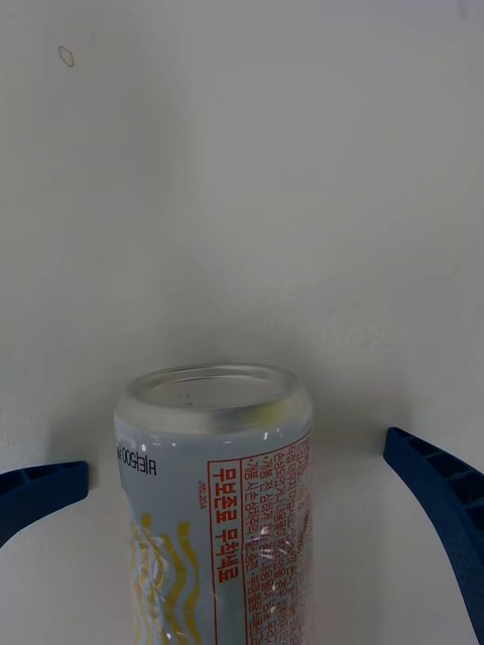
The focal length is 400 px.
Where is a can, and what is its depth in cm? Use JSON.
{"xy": [216, 504], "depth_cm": 8.2}
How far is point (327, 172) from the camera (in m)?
0.127
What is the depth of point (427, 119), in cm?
12.8
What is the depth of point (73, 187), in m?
0.123
